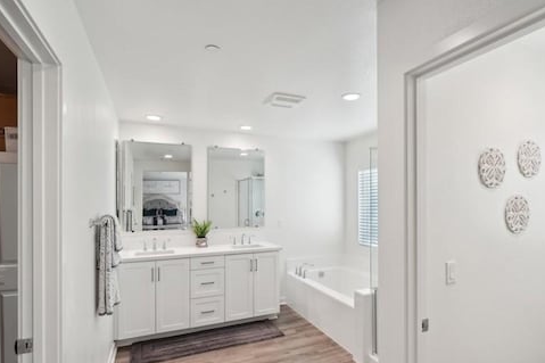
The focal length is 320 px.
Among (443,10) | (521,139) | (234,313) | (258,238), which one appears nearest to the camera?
(443,10)

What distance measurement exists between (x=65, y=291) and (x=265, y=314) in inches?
109

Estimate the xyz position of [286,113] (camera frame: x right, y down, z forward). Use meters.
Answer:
(0.16, -0.72, 3.49)

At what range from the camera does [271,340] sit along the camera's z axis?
3283 mm

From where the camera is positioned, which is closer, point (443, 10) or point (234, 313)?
point (443, 10)

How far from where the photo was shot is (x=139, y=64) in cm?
235

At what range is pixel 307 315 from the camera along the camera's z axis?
12.6 ft

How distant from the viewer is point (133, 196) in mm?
3889

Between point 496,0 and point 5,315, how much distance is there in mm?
2650

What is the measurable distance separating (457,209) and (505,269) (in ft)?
1.78

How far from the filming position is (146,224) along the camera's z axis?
13.0ft

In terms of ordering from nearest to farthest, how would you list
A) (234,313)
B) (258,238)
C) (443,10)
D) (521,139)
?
(443,10)
(521,139)
(234,313)
(258,238)

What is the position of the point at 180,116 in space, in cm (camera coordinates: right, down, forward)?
(-101, -71, 371)

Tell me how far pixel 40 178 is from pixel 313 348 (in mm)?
2769

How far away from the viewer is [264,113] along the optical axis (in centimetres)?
350

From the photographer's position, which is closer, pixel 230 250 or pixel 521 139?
pixel 521 139

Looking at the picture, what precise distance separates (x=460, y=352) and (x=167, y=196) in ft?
11.4

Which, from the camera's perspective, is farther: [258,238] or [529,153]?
[258,238]

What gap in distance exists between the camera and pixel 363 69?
7.62 feet

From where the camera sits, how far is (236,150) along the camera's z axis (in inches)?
175

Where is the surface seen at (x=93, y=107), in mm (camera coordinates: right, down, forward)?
(-1138, -464, 2181)

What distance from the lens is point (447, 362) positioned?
4.93ft

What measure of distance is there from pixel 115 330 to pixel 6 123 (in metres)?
2.29
